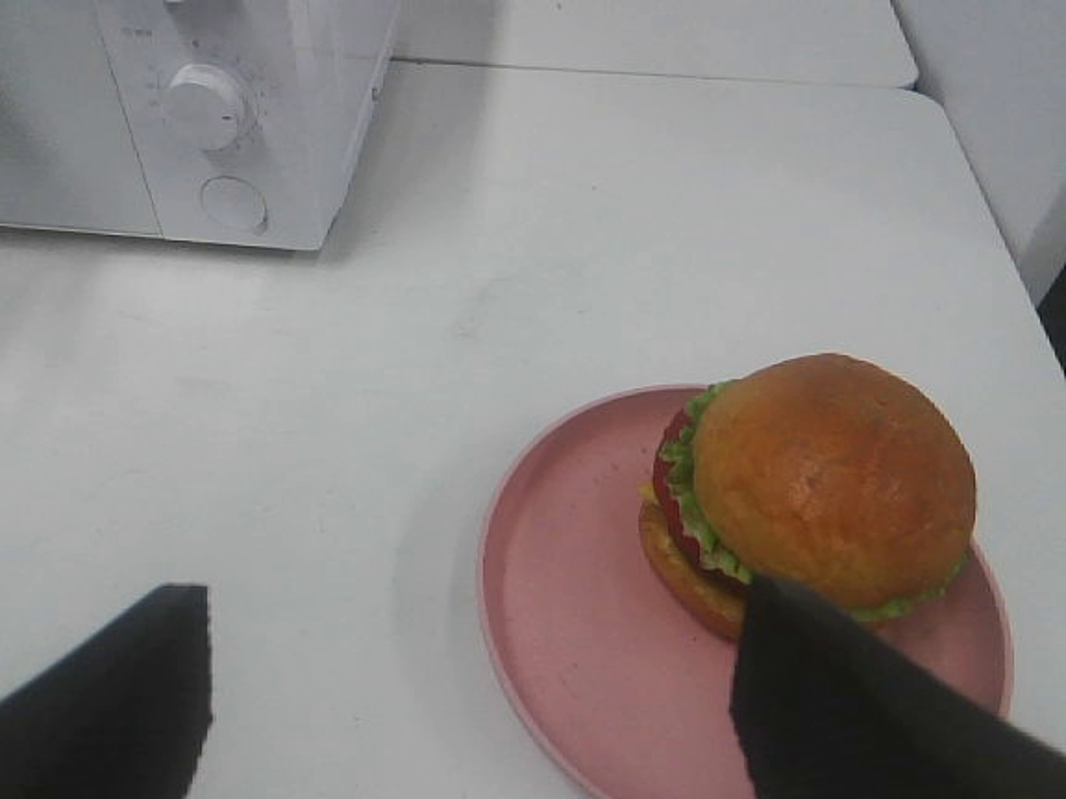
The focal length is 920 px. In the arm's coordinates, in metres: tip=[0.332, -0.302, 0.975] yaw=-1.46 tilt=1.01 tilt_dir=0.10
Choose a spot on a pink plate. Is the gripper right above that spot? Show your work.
Pink plate: at (583, 648)
Spot straight below the gripper: below the picture
Gap right in the picture: about 0.055 m
Gap up in the picture: about 0.100 m
Picture right, in the arm's axes = (cos(yaw), sin(yaw)) = (cos(-1.46), sin(-1.46)) = (0.111, -0.994)
Picture up, in the arm's axes = (-sin(yaw), cos(yaw)) = (0.994, 0.111)
Move = gap right * picture right + gap up * picture up = 0.055 * (0.111, -0.994) + 0.100 * (0.994, 0.111) = (0.106, -0.044) m
Target = tip + move = (0.332, -0.302) + (0.106, -0.044) = (0.438, -0.346) m
Distance to move = sqrt(0.106^2 + (-0.044)^2) = 0.115 m
Lined up (within 0.02 m)? 0.115 >= 0.02, so no
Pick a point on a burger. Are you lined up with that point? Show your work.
Burger: at (818, 491)
Spot straight below the gripper: below the picture
Gap right in the picture: about 0.119 m
Gap up in the picture: about 0.111 m
Picture right, in the arm's axes = (cos(yaw), sin(yaw)) = (cos(-1.46), sin(-1.46)) = (0.111, -0.994)
Picture up, in the arm's axes = (-sin(yaw), cos(yaw)) = (0.994, 0.111)
Move = gap right * picture right + gap up * picture up = 0.119 * (0.111, -0.994) + 0.111 * (0.994, 0.111) = (0.124, -0.106) m
Target = tip + move = (0.332, -0.302) + (0.124, -0.106) = (0.456, -0.408) m
Distance to move = sqrt(0.124^2 + (-0.106)^2) = 0.163 m
Lined up (within 0.02 m)? 0.163 >= 0.02, so no
